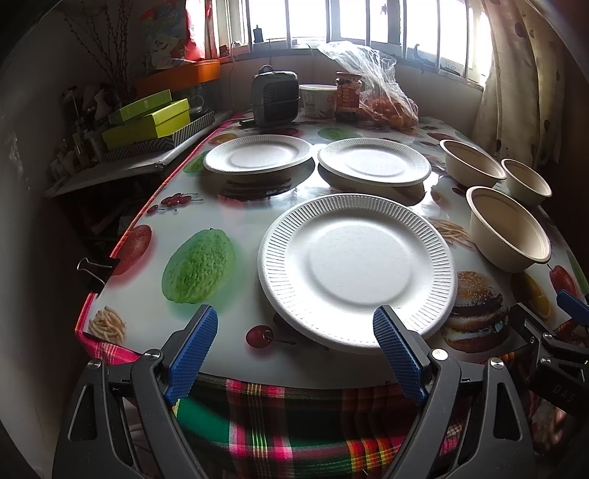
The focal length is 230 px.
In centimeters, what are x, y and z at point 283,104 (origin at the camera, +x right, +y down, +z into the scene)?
(-2.2, -32.9, 44.7)

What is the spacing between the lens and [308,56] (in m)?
0.586

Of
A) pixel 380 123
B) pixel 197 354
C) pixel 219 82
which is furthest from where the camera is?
pixel 219 82

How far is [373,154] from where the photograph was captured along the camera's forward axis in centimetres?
33.8

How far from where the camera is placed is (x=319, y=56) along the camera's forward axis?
583 mm

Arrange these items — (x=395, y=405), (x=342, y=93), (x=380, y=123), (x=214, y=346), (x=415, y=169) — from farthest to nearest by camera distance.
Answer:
1. (x=380, y=123)
2. (x=342, y=93)
3. (x=415, y=169)
4. (x=214, y=346)
5. (x=395, y=405)

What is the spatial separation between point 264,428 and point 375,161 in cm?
36.1

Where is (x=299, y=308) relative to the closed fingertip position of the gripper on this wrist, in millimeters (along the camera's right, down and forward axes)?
(4, 7, 23)

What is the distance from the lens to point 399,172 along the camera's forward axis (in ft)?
0.958

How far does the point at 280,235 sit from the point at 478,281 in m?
0.203

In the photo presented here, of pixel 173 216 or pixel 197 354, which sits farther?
pixel 173 216

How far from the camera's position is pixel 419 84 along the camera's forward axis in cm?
57.4

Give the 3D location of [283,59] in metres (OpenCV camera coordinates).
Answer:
(-0.033, -0.671, 0.602)

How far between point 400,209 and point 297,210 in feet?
0.365

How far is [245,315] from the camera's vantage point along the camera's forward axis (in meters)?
0.163

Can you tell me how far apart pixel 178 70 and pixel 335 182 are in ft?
2.124

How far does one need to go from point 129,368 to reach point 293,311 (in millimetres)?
109

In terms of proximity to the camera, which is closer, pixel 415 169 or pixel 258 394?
pixel 258 394

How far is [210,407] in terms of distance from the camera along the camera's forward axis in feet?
0.389

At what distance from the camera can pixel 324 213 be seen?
23.3 centimetres

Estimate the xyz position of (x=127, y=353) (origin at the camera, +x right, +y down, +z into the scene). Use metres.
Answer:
(-0.137, 0.088, 0.136)

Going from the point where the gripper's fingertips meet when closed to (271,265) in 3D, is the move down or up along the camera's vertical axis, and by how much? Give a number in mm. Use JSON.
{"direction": "up", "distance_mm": 20}

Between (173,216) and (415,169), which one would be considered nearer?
(173,216)

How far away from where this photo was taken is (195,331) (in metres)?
0.087

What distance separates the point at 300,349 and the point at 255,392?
0.043 m

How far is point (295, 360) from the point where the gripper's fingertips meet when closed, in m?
0.041

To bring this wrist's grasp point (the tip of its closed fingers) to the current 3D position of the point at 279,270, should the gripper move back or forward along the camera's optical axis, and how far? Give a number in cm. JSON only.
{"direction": "forward", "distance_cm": 4.9}
